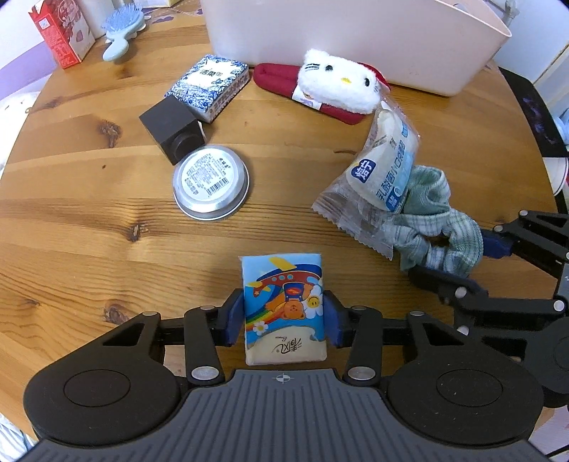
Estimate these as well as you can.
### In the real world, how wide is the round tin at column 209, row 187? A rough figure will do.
5 cm

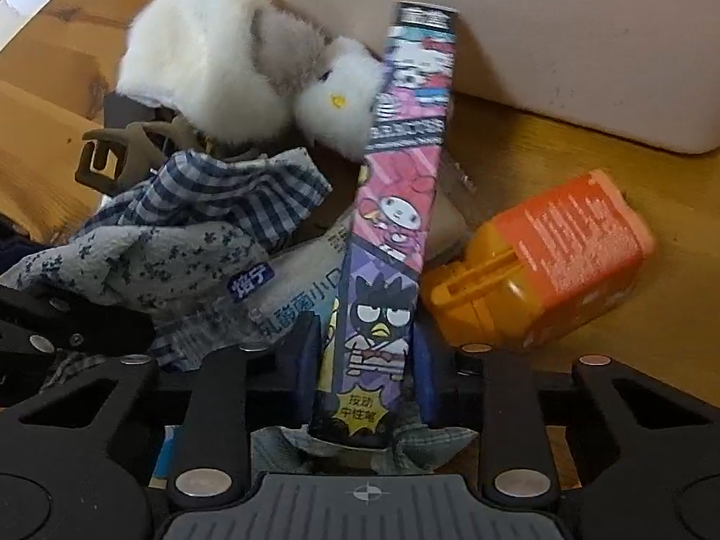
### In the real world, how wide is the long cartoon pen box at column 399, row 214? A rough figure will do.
2 cm

